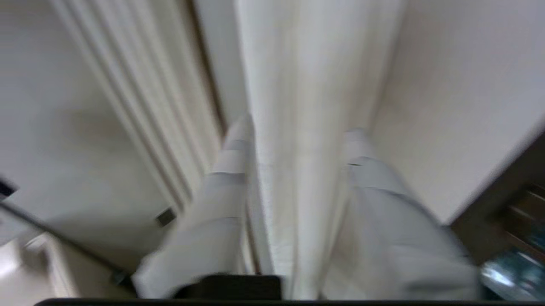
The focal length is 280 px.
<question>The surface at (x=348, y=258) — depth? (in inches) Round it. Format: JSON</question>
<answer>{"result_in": 33}</answer>
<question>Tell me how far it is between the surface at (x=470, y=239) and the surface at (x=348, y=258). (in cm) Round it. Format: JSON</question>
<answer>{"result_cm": 36}</answer>
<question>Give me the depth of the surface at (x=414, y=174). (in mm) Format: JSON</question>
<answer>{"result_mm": 432}</answer>
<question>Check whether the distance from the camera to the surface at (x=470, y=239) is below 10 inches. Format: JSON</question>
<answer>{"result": false}</answer>
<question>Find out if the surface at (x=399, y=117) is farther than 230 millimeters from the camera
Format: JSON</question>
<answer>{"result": true}</answer>
